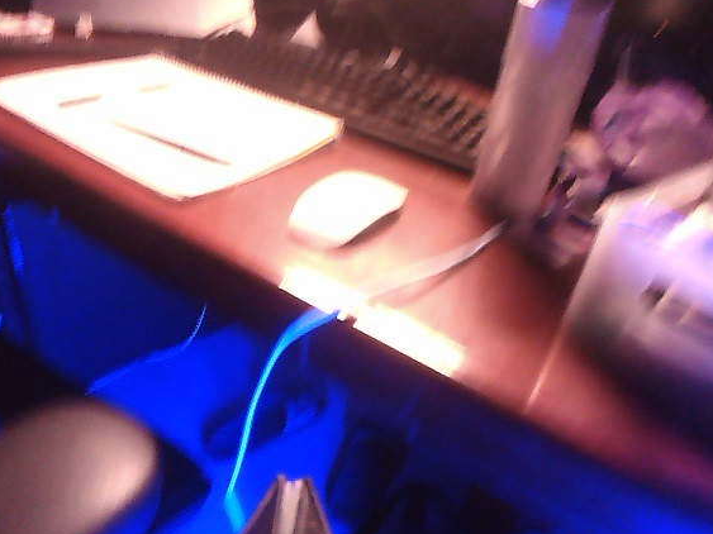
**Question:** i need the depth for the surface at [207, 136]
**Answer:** 21.2 inches

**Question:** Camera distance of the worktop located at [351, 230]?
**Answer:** 16.8 inches

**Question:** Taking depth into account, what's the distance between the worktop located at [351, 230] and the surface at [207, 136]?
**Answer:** 7.9 inches

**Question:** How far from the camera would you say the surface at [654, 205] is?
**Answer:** 14.9 inches

